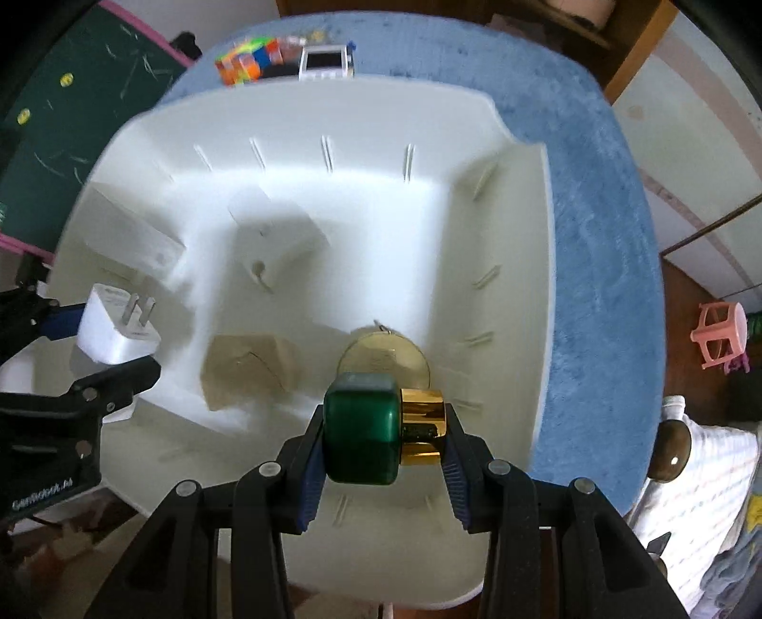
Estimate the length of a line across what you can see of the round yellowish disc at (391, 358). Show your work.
Actual size: about 4.6 cm
Edges: (347, 348), (428, 367)
Size in pixels = sqrt((428 - 347)^2 + (367 - 348)^2) = 83 px
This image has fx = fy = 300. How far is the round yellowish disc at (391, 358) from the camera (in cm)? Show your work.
Depth = focal length * actual size / size in pixels = 300 * 4.6 / 83 = 16.6 cm
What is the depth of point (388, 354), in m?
0.158
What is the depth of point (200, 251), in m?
0.186
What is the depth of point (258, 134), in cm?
15.7
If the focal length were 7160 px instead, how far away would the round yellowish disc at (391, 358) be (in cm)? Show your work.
Depth = focal length * actual size / size in pixels = 7160 * 4.6 / 83 = 396.8 cm
